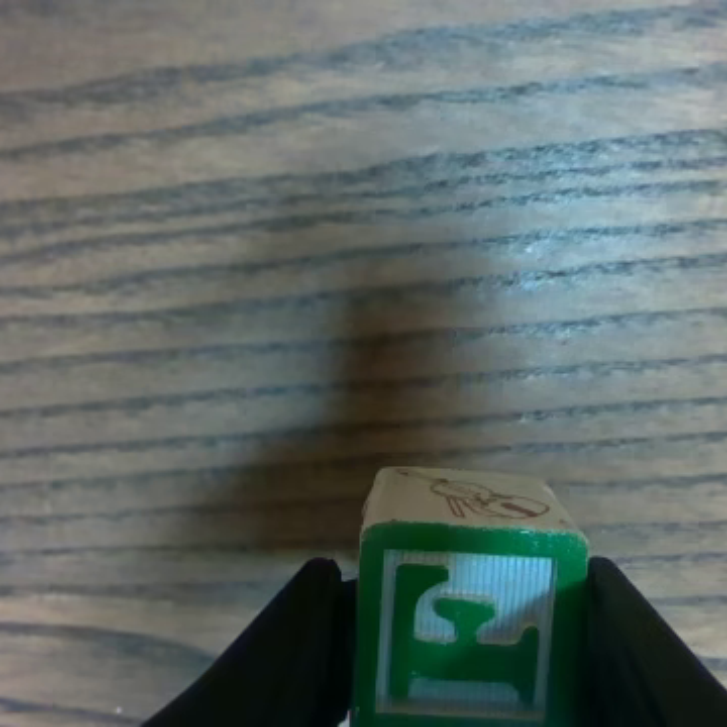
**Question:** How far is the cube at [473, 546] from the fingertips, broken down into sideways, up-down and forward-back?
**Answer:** right 5 mm; up 18 mm; back 9 mm

